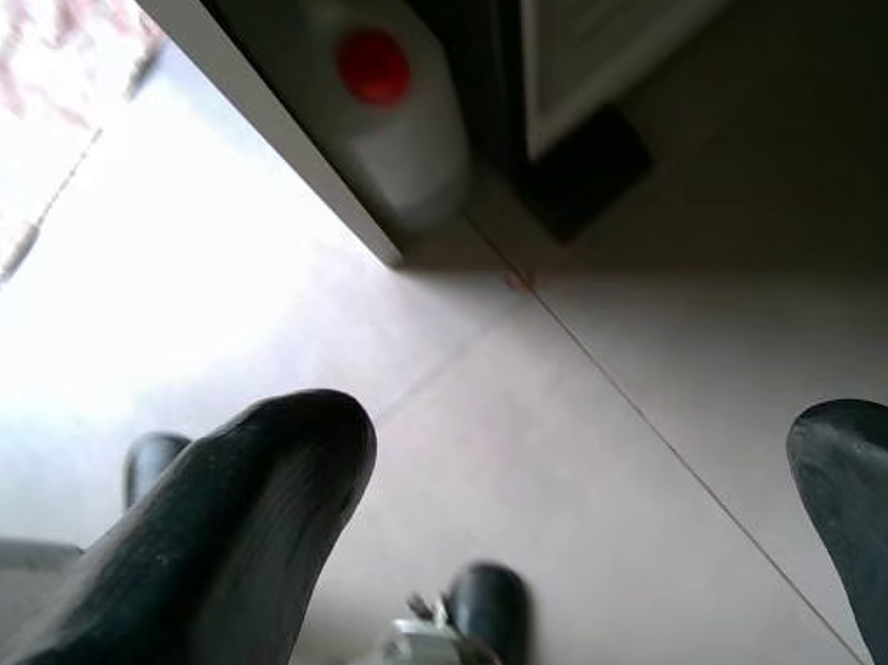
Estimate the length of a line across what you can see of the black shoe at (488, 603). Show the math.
Real size: about 9.2 cm
Opposite edges: (462, 570), (527, 652)
Size in the image = sqrt((527 - 462)^2 + (652 - 570)^2) = 105 px
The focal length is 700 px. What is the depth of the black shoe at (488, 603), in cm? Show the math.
Distance = focal length * real size / size in the image = 700 * 9.2 / 105 = 61.3 cm
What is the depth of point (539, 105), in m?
0.543
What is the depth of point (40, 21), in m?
0.720
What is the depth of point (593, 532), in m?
0.641
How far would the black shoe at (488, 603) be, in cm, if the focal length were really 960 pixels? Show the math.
Distance = focal length * real size / size in the image = 960 * 9.2 / 105 = 84.1 cm
